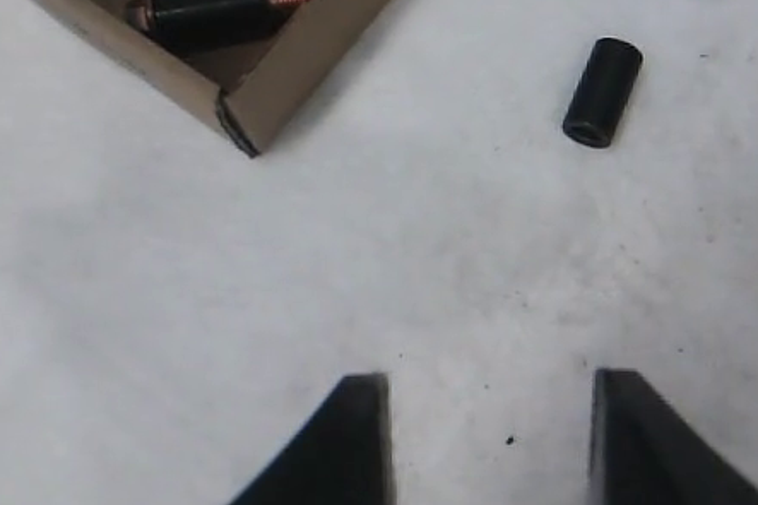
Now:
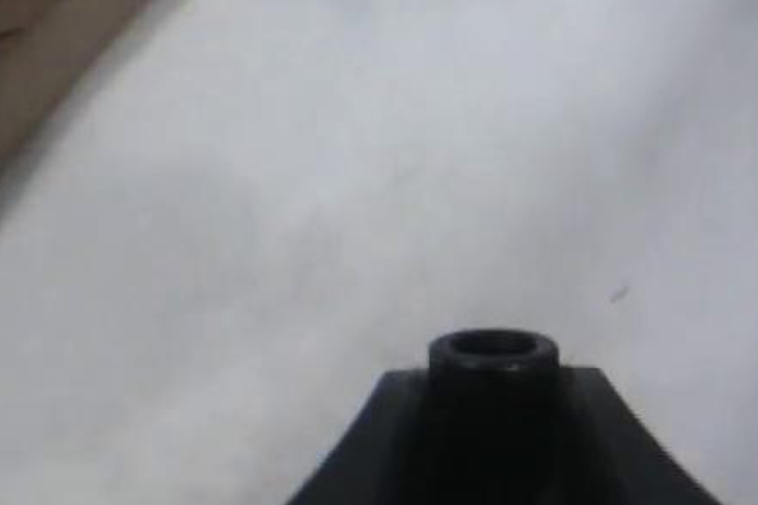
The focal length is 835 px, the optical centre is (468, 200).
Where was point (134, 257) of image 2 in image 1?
[498, 80]
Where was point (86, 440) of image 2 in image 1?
[450, 230]
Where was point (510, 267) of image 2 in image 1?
out of view
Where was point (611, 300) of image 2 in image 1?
out of view
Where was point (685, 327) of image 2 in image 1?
out of view
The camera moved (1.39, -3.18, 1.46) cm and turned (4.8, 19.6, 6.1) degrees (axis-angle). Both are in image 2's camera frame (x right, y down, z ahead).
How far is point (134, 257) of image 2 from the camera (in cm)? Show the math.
Same point in image 1: (498, 80)
Lens distortion: small
With the camera's turn undone = (498, 80) rotated by (-4.8, -19.6, -6.1) degrees = (195, 160)
Disparity in y = 160 - 257 = -97 px
Pixels from centre = 160 - 200 = -40 px
Depth = (focal length · move down - pixels from centre · move ahead) / disparity = (835 · (-3.18) - (-40) · 1.46) / (-97) = (-2655.3 - (-58.4)) / (-97) = -2596.9 / (-97) = 26.8 cm
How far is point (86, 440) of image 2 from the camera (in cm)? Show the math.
Same point in image 1: (450, 230)
Lens distortion: small
With the camera's turn undone = (450, 230) rotated by (-4.8, -19.6, -6.1) degrees = (157, 324)
Disparity in y = 324 - 440 = -116 px
Pixels from centre = 324 - 200 = 124 px
Depth = (focal length · move down - pixels from centre · move ahead) / disparity = (835 · (-3.18) - 124 · 1.46) / (-116) = (-2655.3 - 181.04) / (-116) = -2836.34 / (-116) = 24.5 cm
